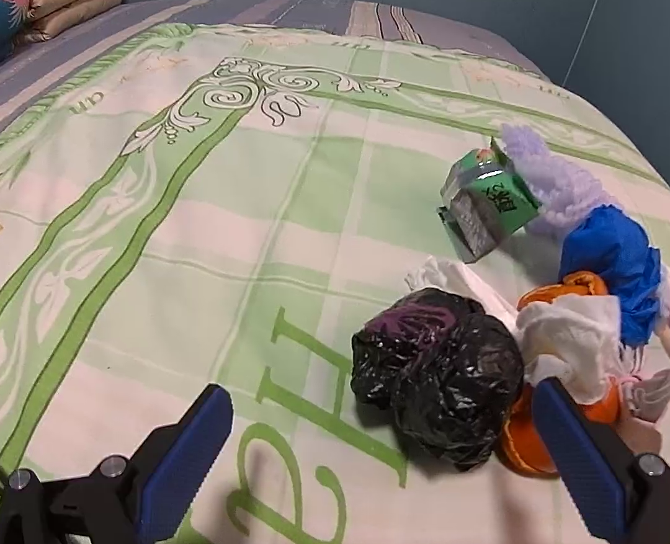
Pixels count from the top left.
### Tell me how far it is between the spot at pixel column 435, row 341 and the spot at pixel column 73, row 231. Report lengths in inches. No need to be exact.
10 inches

### Work out which of the spot at pixel column 600, row 483 and the spot at pixel column 73, row 231 is closer to the camera.
the spot at pixel column 600, row 483

### Let me check the distance from the spot at pixel column 144, row 100 to the spot at pixel column 376, row 270. Report lengths in inches. No need to be exact.
14 inches

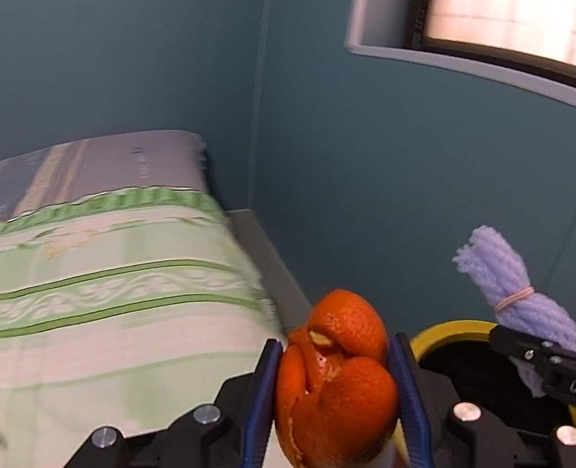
### Tell me how far it is between the spot at pixel column 295, row 34 and the spot at pixel column 475, row 334. Report lengths in inches. No need to be exact.
45 inches

### Work out which of the spot at pixel column 362, row 1 and the spot at pixel column 218, row 435 is closer to the camera.
the spot at pixel column 218, row 435

### Let me check the distance from the spot at pixel column 315, row 187 to the spot at pixel column 204, row 26. Report lengths in inches. No need to be exact.
37 inches

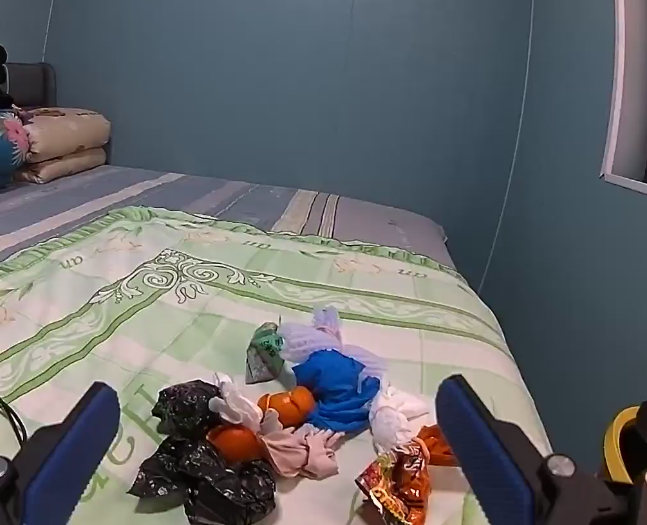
### Tell me how far it is between the spot at pixel column 394, row 518 and the spot at pixel column 294, row 186. Report lengths in inches. No need to be exact.
67 inches

### Work out which of the spot at pixel column 460, row 148 and the spot at pixel column 394, row 518 is closer to the camera.
the spot at pixel column 394, row 518

### Let me check the distance from the spot at pixel column 149, row 175 to the spot at pixel column 301, row 11. Report lengths in inches. No need to be exact.
42 inches

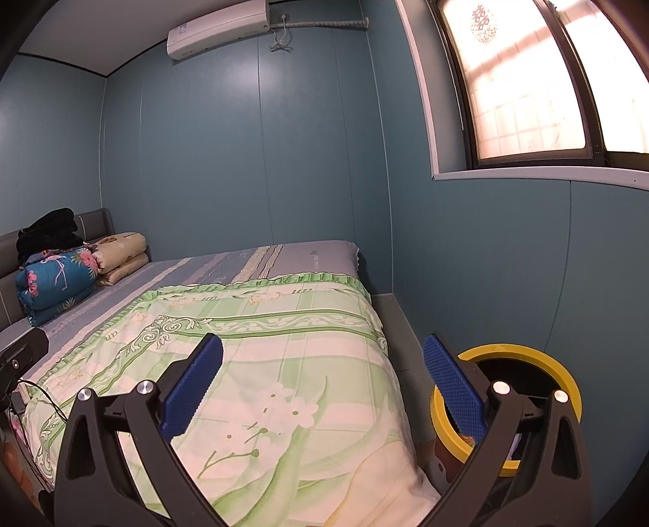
### Tell me how far it is between the spot at pixel column 411, row 188 and the spot at pixel column 222, row 95. Report lengths in inches. No need to be exact.
62 inches

### Work out which of the spot at pixel column 186, row 284 and the spot at pixel column 222, row 95 is closer to the camera.
the spot at pixel column 186, row 284

### Let me check the distance from the spot at pixel column 360, row 57 to the spot at pixel column 214, row 236. Report lengths in inches. No need to be exact.
71 inches

